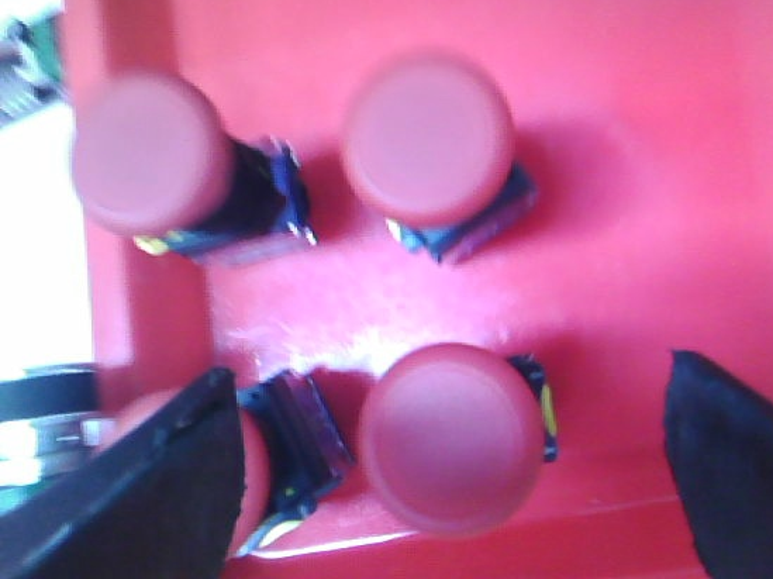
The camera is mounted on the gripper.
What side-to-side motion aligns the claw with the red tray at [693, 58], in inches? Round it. right by 3 inches
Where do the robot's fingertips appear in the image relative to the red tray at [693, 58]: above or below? below
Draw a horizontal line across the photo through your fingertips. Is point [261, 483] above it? nope
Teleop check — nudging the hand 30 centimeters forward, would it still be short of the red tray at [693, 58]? nope
